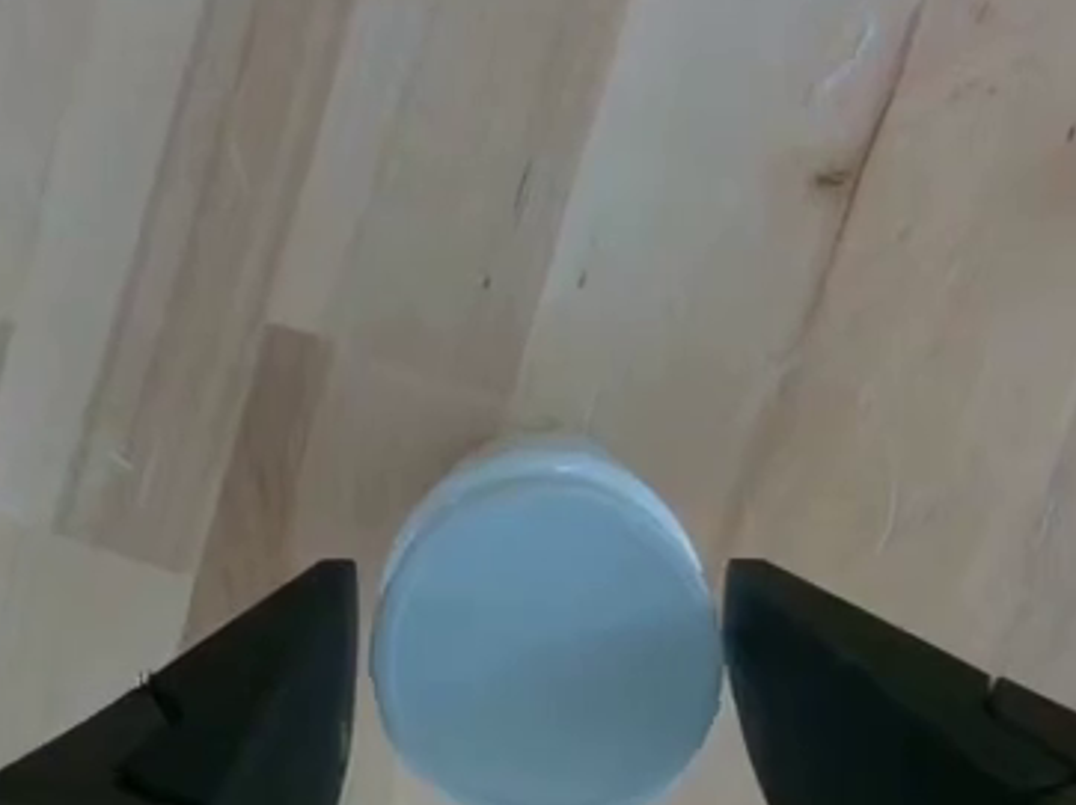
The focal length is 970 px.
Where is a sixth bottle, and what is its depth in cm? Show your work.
Pixel: (545, 669)
Edges: (373, 635), (720, 635)
Apparent size = 720 − 373 = 347 px
True size ≈ 3.5 cm
Depth = focal length × true size / apparent size = 970 × 3.5 / 347 = 9.8 cm
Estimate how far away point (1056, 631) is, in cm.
16.1
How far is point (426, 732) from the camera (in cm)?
9.7
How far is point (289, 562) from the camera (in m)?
0.171
